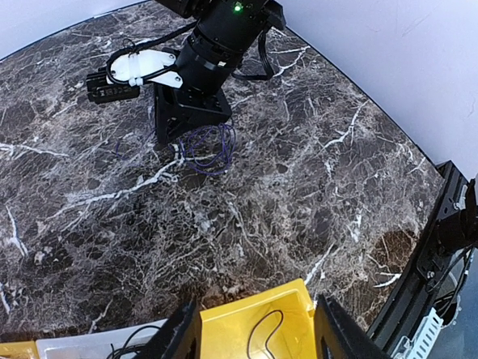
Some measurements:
the yellow bin at (264,326) horizontal side vs hand: right
the yellow bin at (264,326) forward distance from tips along the tool axis: 113 millimeters
